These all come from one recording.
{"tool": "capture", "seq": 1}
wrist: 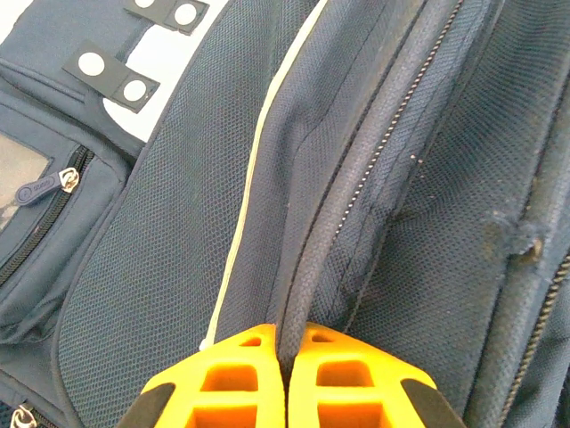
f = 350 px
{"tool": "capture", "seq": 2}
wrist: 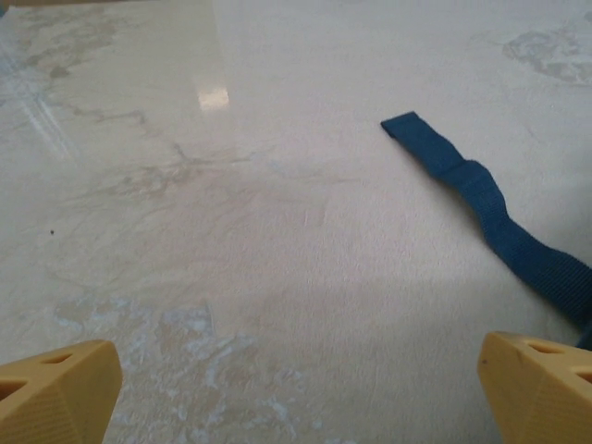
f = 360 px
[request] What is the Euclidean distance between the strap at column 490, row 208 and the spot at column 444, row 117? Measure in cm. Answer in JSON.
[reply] {"answer_cm": 8.0}
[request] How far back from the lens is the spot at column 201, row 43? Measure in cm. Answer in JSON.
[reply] {"answer_cm": 30.7}
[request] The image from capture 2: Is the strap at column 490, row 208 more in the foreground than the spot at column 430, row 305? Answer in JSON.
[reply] {"answer": false}
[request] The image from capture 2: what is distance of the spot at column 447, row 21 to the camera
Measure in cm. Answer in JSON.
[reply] {"answer_cm": 31.6}
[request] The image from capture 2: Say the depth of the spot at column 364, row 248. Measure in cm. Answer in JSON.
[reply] {"answer_cm": 17.8}
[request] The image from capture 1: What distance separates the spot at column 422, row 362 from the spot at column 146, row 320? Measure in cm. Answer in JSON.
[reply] {"answer_cm": 9.6}
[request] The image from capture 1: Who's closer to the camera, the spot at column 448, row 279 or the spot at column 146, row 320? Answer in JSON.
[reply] {"answer": "spot at column 448, row 279"}
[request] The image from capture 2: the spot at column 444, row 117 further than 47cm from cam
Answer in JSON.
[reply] {"answer": false}
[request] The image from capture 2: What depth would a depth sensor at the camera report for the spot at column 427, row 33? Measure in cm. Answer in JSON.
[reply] {"answer_cm": 30.5}
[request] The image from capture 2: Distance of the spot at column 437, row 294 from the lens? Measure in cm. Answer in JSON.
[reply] {"answer_cm": 16.2}
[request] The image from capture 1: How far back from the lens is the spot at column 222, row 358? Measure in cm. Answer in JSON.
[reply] {"answer_cm": 7.2}
